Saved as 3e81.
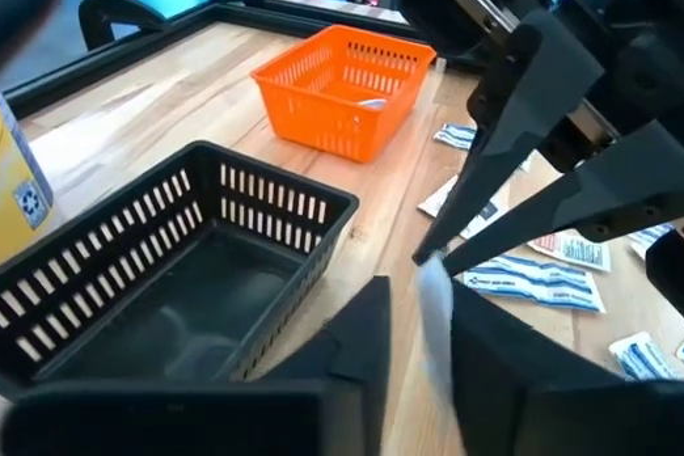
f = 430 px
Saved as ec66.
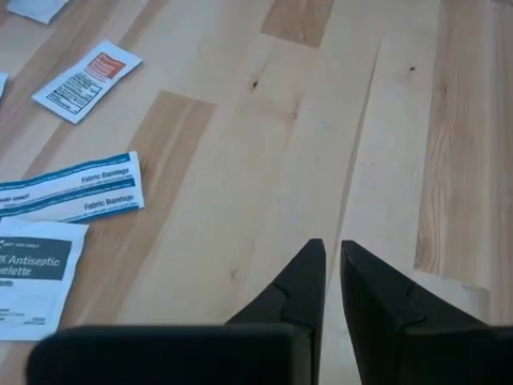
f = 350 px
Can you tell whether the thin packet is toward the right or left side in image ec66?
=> left
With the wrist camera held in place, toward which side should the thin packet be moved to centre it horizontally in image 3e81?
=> left
